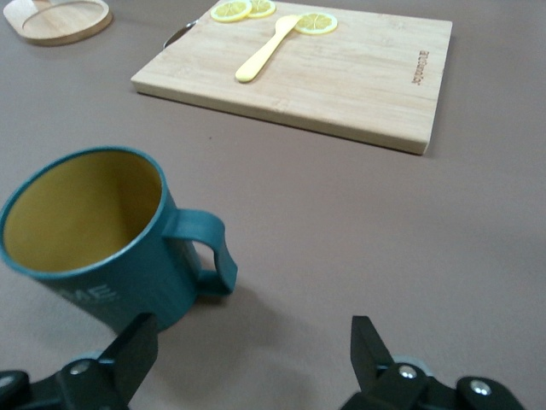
[request] How far is it from the fingertips to the cup at (90, 248)? Measure in m. Answer in JSON.
[reply] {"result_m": 0.132}
